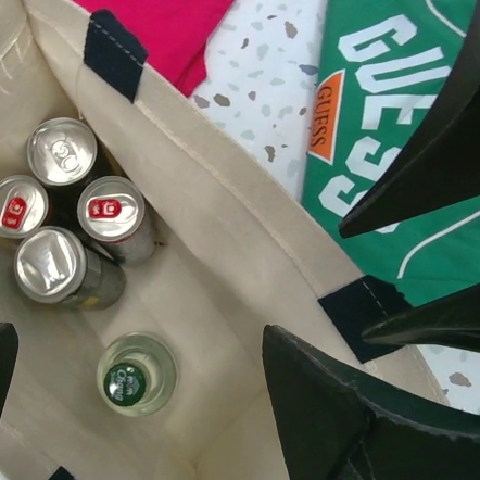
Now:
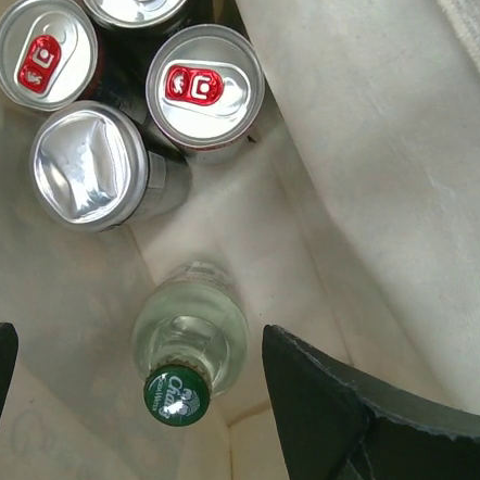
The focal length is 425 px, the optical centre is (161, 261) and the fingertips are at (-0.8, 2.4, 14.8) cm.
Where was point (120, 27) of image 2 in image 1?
[58, 186]
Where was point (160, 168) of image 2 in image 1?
[95, 260]
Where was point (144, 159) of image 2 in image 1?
[83, 251]
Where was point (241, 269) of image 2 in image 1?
[176, 335]
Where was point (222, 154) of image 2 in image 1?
[142, 255]
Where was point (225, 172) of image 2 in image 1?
[148, 269]
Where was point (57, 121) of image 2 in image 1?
[28, 240]
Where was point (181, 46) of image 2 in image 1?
[94, 190]
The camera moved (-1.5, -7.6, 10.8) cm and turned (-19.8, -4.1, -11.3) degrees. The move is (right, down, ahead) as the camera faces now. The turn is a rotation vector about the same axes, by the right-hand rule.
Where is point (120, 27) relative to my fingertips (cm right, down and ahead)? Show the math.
In image 1: (58, 186)
Lens distortion: small, but there's too little parallax to triangulate reliably
Estimated depth ≈ 17.4 cm
Right of the camera = (x - centre x) × depth / focal length = (120 - 161) × 17.4 / 425 = -1.7 cm
Down from the camera = (y - centre y) × depth / focal length = (27 - 261) × 17.4 / 425 = -9.6 cm
Offset = (right, down, depth) - fingertips = (-1.7, -9.6, 17.4) - (-0.8, 2.4, 14.8) = (-0.9, -12.0, 2.6) cm
Is that point where the fingertips would close? no
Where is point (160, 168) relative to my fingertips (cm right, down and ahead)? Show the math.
In image 1: (95, 260)
Lens distortion: small
With the camera's turn undone = (95, 260) rotated by (19.8, 4.1, 11.3) degrees = (139, 97)
Shift in y = 97 - 168 = -71 px
Pixels from centre = 97 - 261 = -164 px
Depth = (focal length × move down - pixels from centre × move ahead) / shift = (425 × (-7.6) - (-164) × 10.8) / (-71) = (-3230 - (-1771.2)) / (-71) = -1458.8 / (-71) = 20.5 cm
Right of the camera = (x - centre x) × depth / focal length = (160 - 161) × 20.5 / 425 = 0.0 cm
Down from the camera = (y - centre y) × depth / focal length = (168 - 261) × 20.5 / 425 = -4.5 cm
Offset = (right, down, depth) - fingertips = (0.0, -4.5, 20.5) - (-0.8, 2.4, 14.8) = (0.8, -6.9, 5.7) cm
Is that point where the fingertips would close? no
